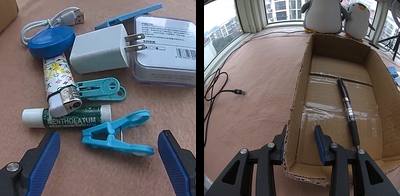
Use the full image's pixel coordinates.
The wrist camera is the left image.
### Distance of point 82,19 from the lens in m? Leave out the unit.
0.193

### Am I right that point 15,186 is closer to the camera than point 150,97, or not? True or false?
true

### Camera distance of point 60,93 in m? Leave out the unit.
0.122

